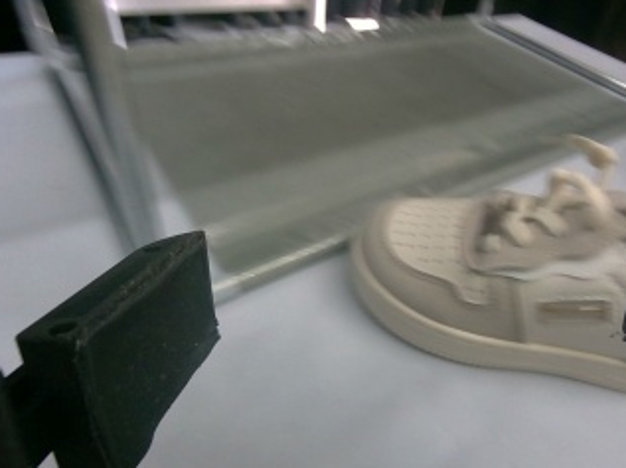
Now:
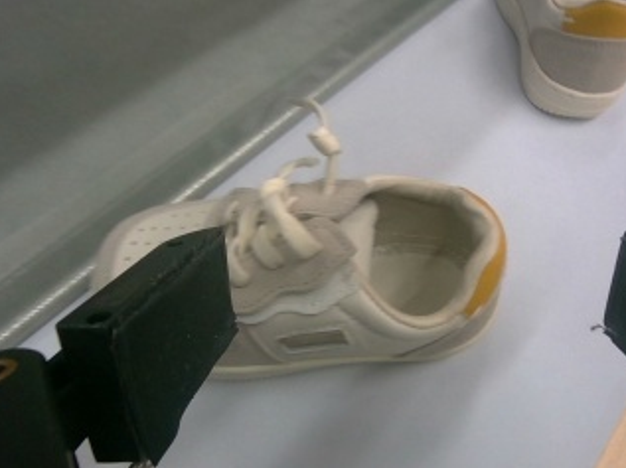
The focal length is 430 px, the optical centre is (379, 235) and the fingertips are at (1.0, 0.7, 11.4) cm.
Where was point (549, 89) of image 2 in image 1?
out of view
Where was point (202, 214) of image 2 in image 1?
[457, 210]
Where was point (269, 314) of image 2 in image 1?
[541, 274]
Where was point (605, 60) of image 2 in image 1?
out of view
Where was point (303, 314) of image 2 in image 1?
[575, 278]
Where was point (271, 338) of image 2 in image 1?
[534, 300]
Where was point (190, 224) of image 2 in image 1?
[450, 215]
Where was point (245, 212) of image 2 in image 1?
[522, 199]
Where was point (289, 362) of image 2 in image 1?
[529, 341]
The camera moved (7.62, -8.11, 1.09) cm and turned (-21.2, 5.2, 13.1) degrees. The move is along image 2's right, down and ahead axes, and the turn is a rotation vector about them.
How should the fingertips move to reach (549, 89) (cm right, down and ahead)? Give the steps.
Same point in image 1: out of view, so can't triangulate
Estimated depth: about 25.2 cm
Right of the camera = (x - centre x) * depth / focal length = (549 - 379) * 25.2 / 430 = 10.0 cm
Down from the camera = (y - centre y) * depth / focal length = (89 - 235) * 25.2 / 430 = -8.6 cm
Offset = (right, down, depth) - fingertips = (10.0, -8.6, 25.2) - (1.0, 0.7, 11.4) = (9.0, -9.3, 13.8) cm
If I closed now, would that point be between the fingertips? no
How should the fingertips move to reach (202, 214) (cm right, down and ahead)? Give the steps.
Same point in image 1: (457, 210)
Lens distortion: small
Without the rotation = (457, 210) rotated by (21.2, -5.2, -13.1) degrees = (395, 27)
Parallax in x = 395 - 202 = 193 px
Pixels from centre = 395 - 379 = 16 px
Depth = (focal length * move right - pixels from centre * move ahead) / parallax = (430 * 7.62 - 16 * 1.09) / 193 = (3276.6 - 17.44) / 193 = 3259.16 / 193 = 16.9 cm
Right of the camera = (x - centre x) * depth / focal length = (202 - 379) * 16.9 / 430 = -7.0 cm
Down from the camera = (y - centre y) * depth / focal length = (214 - 235) * 16.9 / 430 = -0.8 cm
Offset = (right, down, depth) - fingertips = (-7.0, -0.8, 16.9) - (1.0, 0.7, 11.4) = (-8.0, -1.5, 5.5) cm
If I closed now, would that point be between the fingertips? no
